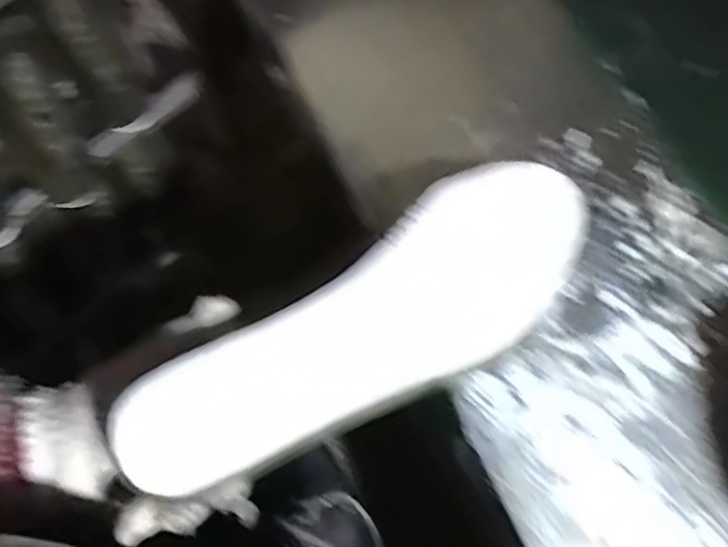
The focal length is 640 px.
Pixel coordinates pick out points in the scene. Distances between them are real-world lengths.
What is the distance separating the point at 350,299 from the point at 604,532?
0.180 m

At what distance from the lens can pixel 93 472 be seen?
330mm

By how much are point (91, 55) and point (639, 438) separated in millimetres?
598

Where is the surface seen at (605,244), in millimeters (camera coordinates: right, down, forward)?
(155, -19, 409)

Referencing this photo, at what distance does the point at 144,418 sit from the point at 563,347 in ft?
0.767

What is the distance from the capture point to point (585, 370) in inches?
14.51

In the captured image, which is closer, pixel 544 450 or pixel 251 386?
pixel 251 386

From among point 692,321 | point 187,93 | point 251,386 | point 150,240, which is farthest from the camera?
point 150,240

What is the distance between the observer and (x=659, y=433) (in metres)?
0.353

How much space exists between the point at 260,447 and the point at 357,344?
0.215 feet

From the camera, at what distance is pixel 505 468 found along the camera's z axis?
1.130 ft

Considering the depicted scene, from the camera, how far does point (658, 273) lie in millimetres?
398

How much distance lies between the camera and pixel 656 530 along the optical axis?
0.330m

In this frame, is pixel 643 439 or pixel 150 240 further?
pixel 150 240

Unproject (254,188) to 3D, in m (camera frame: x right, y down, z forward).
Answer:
(-0.172, -0.134, 1.006)

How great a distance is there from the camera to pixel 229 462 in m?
0.289

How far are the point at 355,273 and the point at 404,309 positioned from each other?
31 mm

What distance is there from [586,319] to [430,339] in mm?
119

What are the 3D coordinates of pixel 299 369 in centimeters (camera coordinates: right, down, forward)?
(-3.1, 4.5, 30.2)

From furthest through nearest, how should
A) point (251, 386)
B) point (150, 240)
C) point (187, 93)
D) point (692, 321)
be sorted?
point (150, 240), point (187, 93), point (692, 321), point (251, 386)

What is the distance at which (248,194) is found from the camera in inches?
39.79

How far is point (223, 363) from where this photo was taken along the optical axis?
0.295m

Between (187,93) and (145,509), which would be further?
(187,93)
